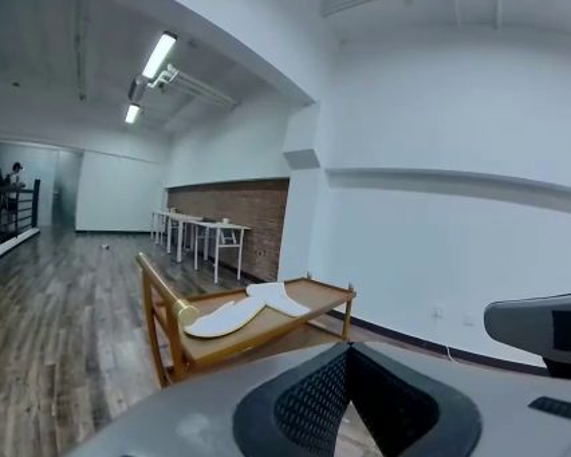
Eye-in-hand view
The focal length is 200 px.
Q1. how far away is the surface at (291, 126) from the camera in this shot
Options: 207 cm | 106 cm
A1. 207 cm

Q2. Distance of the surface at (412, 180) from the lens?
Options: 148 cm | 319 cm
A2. 148 cm

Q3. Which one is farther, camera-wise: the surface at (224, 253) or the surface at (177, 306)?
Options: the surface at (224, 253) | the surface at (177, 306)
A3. the surface at (224, 253)

